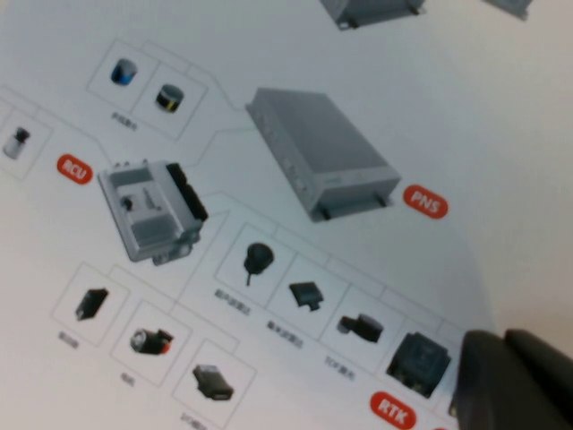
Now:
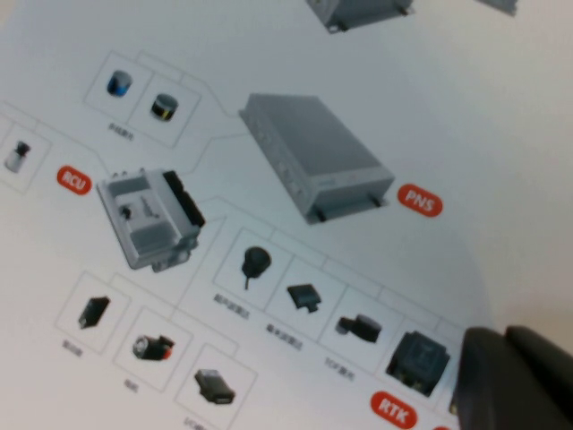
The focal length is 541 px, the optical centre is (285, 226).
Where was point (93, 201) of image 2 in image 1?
[94, 191]
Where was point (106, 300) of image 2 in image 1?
[105, 292]
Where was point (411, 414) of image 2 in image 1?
[410, 415]
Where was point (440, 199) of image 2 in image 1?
[446, 201]
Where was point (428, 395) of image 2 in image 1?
[428, 397]
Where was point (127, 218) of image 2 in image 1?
[128, 209]
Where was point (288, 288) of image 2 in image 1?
[290, 286]
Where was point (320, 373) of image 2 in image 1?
[320, 371]
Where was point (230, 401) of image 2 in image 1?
[228, 398]
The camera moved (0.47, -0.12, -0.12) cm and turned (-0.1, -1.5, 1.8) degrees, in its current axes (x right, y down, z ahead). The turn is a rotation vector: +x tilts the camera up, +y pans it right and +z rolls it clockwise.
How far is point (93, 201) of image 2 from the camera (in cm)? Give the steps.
Match in image 1: (94, 191)
Lens distortion: small
Without the rotation = (94, 191) rotated by (0.1, 1.5, -1.8) degrees = (109, 196)
Shift in x = 109 - 93 = 16 px
Pixels from centre = 109 - 285 = -176 px
Depth = (focal length * move right - pixels from centre * move ahead) / shift = (541 * 0.47 - (-176) * (-0.12)) / 16 = (254.27 - 21.12) / 16 = 233.15 / 16 = 14.6 cm
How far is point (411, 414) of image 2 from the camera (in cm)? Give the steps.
Match in image 1: (410, 415)
Lens distortion: small
Without the rotation = (410, 415) rotated by (0.1, 1.5, -1.8) degrees = (431, 411)
Shift in x = 431 - 411 = 20 px
Pixels from centre = 431 - 285 = 146 px
Depth = (focal length * move right - pixels from centre * move ahead) / shift = (541 * 0.47 - 146 * (-0.12)) / 20 = (254.27 - (-17.52)) / 20 = 271.79 / 20 = 13.6 cm
